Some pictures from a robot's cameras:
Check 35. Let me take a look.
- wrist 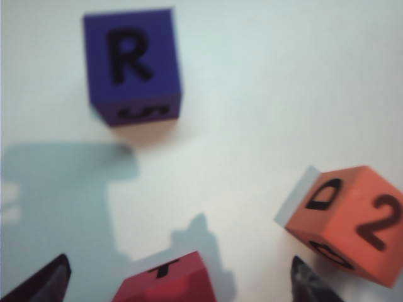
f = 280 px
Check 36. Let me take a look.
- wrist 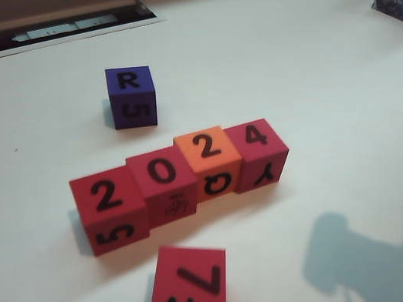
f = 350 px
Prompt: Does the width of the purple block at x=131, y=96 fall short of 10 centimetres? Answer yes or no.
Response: Yes.

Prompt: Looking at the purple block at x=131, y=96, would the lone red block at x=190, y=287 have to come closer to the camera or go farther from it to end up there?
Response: farther

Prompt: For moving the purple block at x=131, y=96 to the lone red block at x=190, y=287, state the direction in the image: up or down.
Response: down

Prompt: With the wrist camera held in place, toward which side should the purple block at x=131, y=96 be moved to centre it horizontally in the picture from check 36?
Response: right

